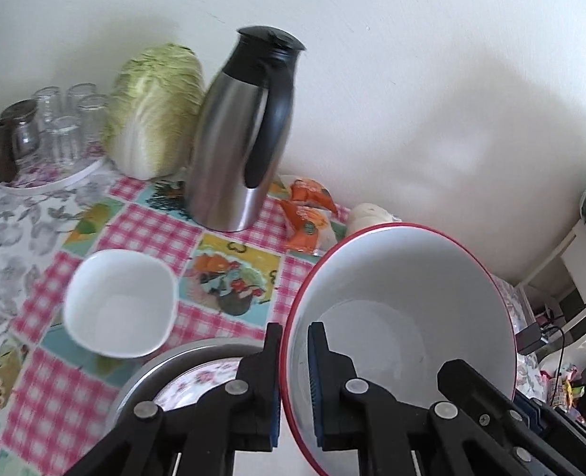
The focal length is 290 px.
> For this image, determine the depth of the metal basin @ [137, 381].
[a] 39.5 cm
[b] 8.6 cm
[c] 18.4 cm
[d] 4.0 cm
[c] 18.4 cm
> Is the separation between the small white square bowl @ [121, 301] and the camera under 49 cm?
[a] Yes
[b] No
[a] Yes
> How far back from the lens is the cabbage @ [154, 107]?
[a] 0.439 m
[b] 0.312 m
[b] 0.312 m
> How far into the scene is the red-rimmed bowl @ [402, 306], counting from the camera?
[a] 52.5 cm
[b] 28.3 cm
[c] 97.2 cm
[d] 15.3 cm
[d] 15.3 cm
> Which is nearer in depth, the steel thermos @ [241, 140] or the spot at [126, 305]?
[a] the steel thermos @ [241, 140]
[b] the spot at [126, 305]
[b] the spot at [126, 305]
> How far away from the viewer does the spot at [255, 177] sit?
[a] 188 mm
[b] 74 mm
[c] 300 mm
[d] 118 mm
[c] 300 mm
